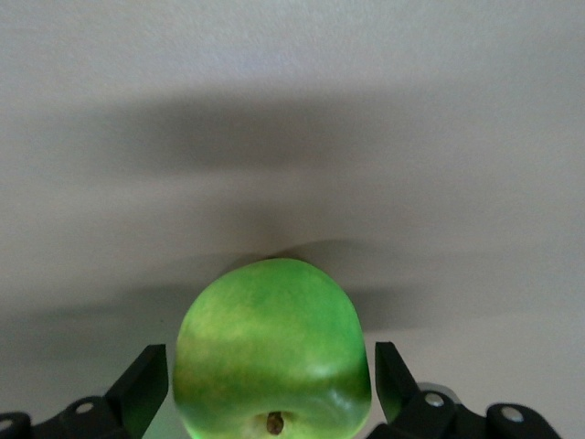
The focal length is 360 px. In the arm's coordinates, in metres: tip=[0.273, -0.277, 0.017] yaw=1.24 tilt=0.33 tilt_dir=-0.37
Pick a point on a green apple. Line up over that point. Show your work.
Green apple: at (271, 363)
Going straight down, the gripper lands at: (271, 349)
Error right in the image ≈ 0.003 m
Error up in the image ≈ 0.032 m, ignoring height (the point only appears below the landing spot because of the viewpoint)
Image right, in the arm's axes = (cos(yaw), sin(yaw)) = (cos(1.24), sin(1.24)) = (0.325, 0.946)
Image up, in the arm's axes = (-sin(yaw), cos(yaw)) = (-0.946, 0.325)
Move = error right * image right + error up * image up = 0.003 * (0.325, 0.946) + 0.032 * (-0.946, 0.325) = (-0.029, 0.013) m
Goal = tip + move = (0.273, -0.277) + (-0.029, 0.013) = (0.244, -0.264) m
Distance to move = sqrt((-0.029)^2 + 0.013^2) = 0.032 m
Lined up before the move (within 0.02 m)? 0.032 >= 0.02, so no
